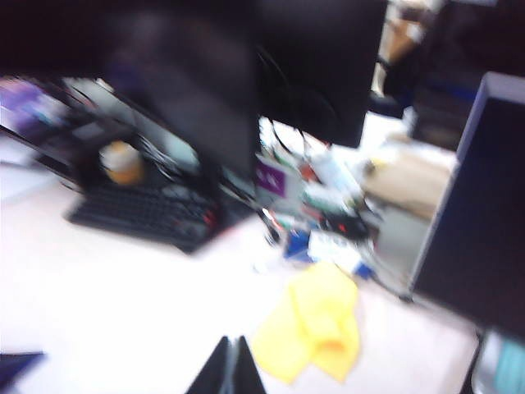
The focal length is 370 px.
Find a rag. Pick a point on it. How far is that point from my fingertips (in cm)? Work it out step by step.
Where the fingertips would meet: at (232, 341), depth: about 9.6 cm
Rag: at (316, 333), depth: about 63.1 cm
Ahead = object depth - fingertip depth = 63.1 - 9.6 = 53.5 cm
Right of the fingertips: about 9.2 cm
Down from the fingertips: about 19.5 cm
Distance = sqrt(ahead^2 + right^2 + down^2) = sqrt(53.5^2 + 9.2^2 + 19.5^2) = 57.7 cm
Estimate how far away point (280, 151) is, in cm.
95.0
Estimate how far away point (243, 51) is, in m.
0.503
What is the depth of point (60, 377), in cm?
61.6
